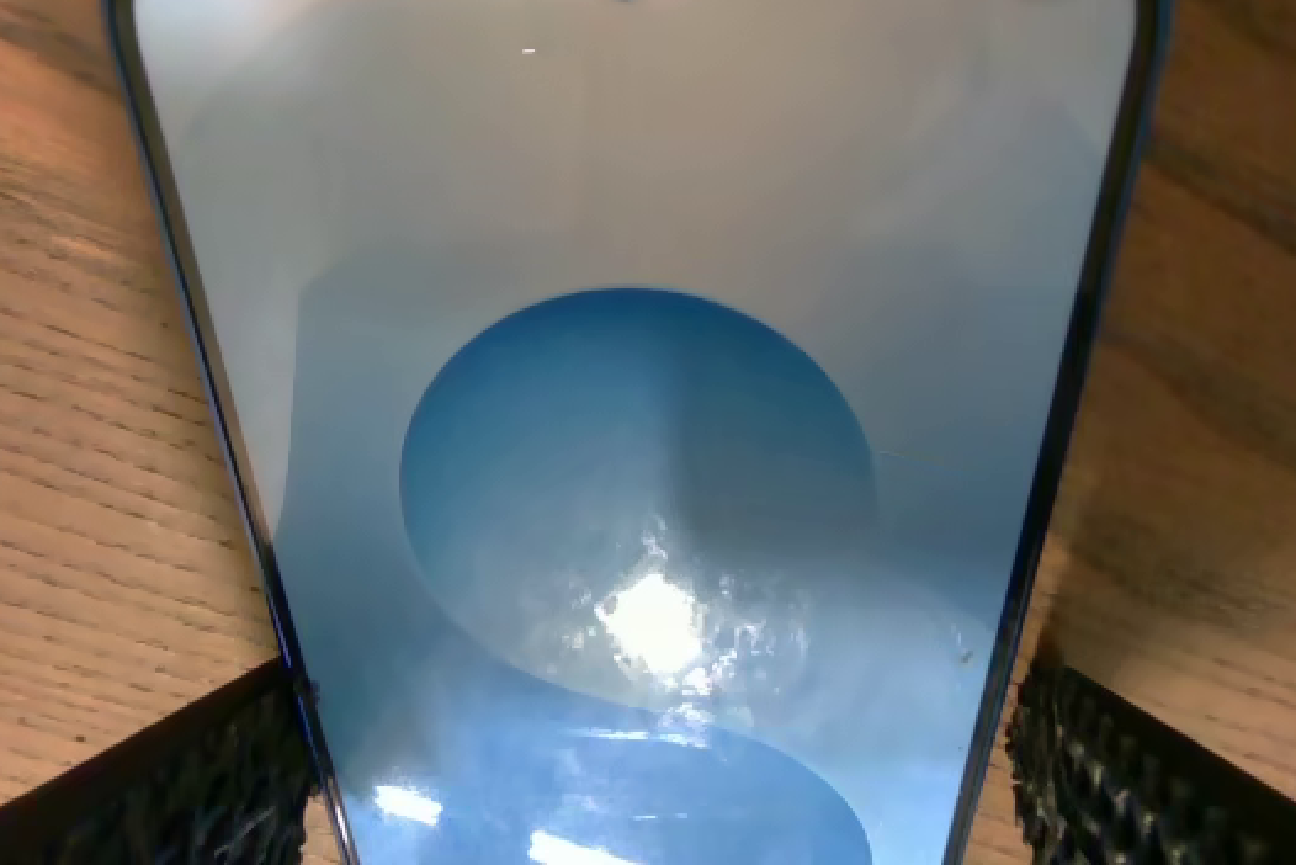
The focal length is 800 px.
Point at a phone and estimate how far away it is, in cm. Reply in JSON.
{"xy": [644, 247], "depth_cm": 6.3}
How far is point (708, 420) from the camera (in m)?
0.070
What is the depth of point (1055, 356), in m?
0.067
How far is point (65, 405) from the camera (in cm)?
8.0
